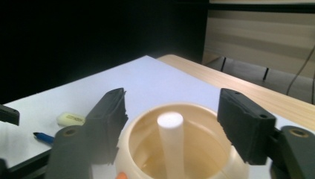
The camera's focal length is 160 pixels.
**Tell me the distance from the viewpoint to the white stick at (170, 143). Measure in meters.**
The camera is 0.151 m from the white stick at (170, 143).

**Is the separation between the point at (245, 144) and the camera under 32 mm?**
No

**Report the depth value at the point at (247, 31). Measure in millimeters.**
Maybe 1286 mm.

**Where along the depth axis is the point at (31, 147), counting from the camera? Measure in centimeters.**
Around 25.9 cm.

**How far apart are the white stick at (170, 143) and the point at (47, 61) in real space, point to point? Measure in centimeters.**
I'd say 69.6 cm.

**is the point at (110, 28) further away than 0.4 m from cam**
Yes

